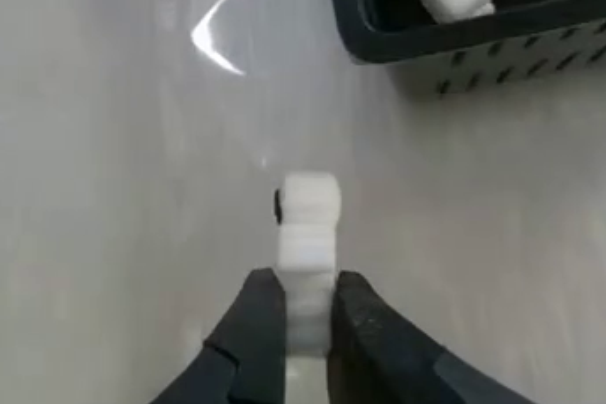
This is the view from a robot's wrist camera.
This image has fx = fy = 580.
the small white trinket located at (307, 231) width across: 1.0 cm
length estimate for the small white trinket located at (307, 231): 3.4 cm
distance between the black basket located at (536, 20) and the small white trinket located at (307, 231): 5.2 cm
